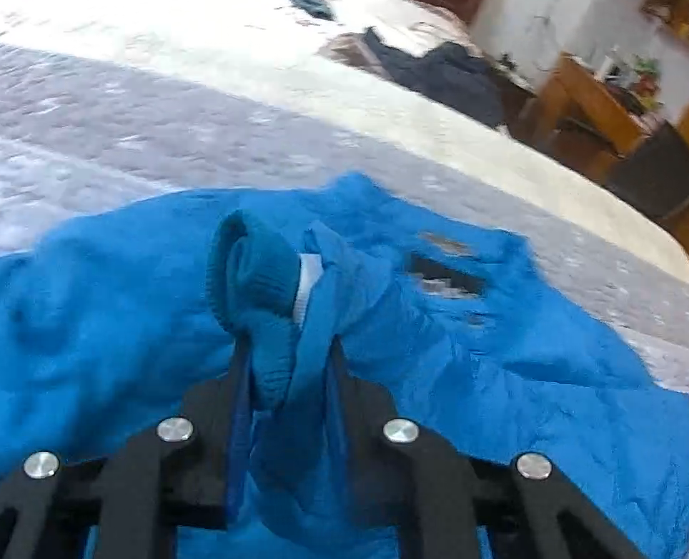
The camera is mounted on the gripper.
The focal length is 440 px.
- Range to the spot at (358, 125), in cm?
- 46.3 cm
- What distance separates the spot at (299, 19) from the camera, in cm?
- 151.1 cm
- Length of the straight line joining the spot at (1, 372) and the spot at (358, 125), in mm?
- 414 mm
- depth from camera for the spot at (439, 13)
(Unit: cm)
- 209.8 cm
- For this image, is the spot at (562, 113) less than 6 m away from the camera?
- Yes
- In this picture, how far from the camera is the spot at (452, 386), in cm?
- 23.2 cm
